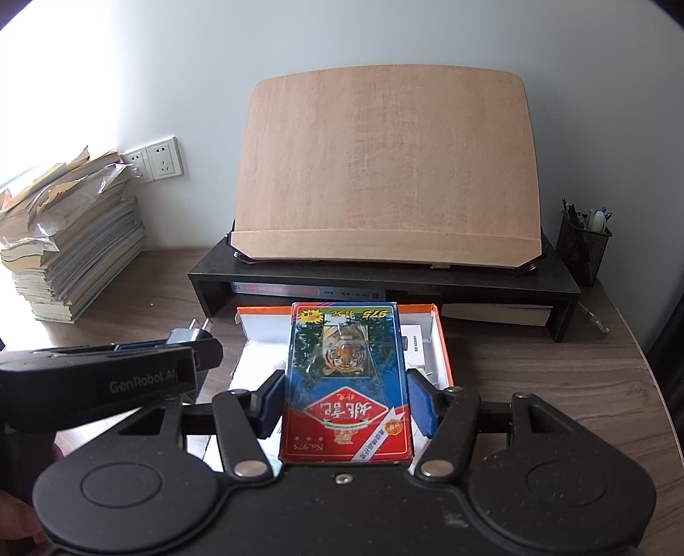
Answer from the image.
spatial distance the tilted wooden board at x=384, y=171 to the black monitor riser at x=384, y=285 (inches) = 5.4
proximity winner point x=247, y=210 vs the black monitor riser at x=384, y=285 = black monitor riser at x=384, y=285
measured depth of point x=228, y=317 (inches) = 16.9
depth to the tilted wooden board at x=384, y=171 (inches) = 14.1
